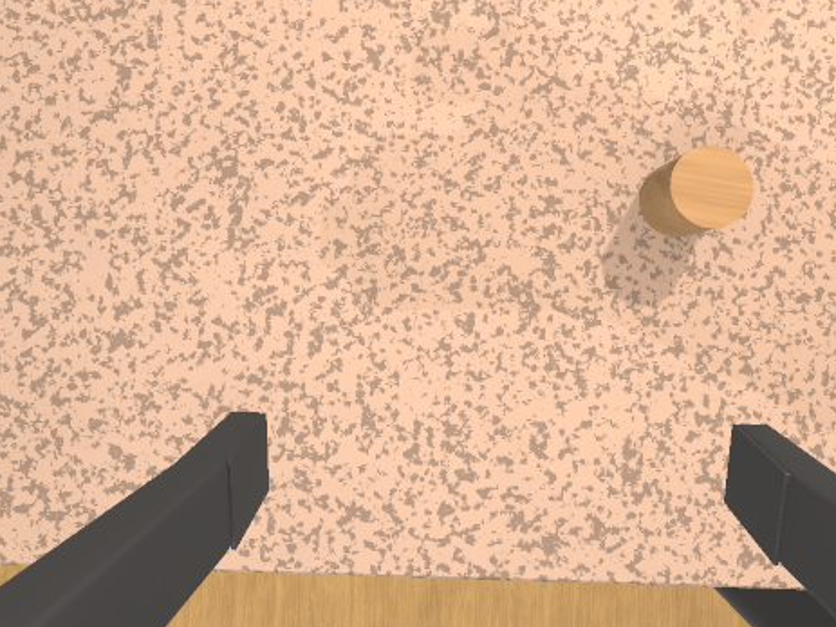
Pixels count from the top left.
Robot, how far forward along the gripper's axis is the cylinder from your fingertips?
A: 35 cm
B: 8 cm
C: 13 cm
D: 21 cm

C

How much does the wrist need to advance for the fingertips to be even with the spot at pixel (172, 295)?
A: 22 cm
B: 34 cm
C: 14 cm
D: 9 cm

C

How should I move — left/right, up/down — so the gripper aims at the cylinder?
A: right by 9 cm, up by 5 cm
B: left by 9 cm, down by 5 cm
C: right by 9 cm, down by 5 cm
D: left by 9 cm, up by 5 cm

A

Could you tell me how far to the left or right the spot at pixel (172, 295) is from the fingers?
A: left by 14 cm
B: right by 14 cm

A

